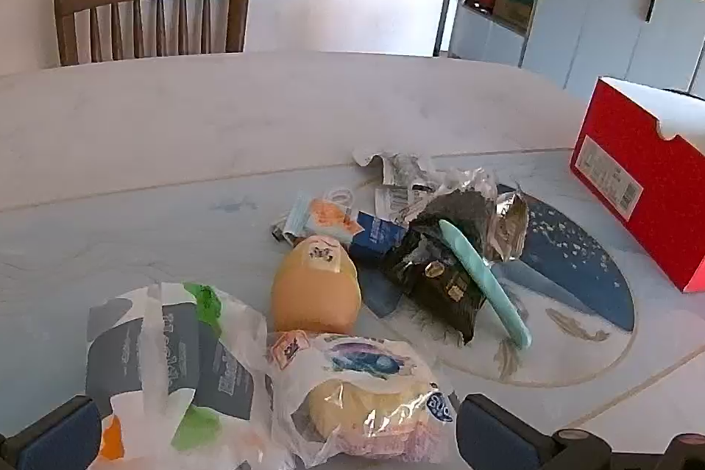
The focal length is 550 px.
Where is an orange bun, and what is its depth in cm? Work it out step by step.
Location: (313, 286)
Edges: (272, 283), (358, 285)
Apparent size = sqrt((358 - 272)^2 + (285 - 283)^2) = 86 px
Physical size: about 4.7 cm
Depth = focal length * physical size / apparent size = 550 * 4.7 / 86 = 30.1 cm
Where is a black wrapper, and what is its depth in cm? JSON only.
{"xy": [436, 272], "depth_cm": 32.7}
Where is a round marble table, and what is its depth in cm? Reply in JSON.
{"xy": [176, 110], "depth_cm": 53.4}
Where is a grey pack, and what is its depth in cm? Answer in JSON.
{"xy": [176, 390], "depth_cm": 23.0}
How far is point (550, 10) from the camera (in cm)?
230.4
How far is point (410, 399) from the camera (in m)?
0.240
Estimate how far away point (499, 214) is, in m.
0.371
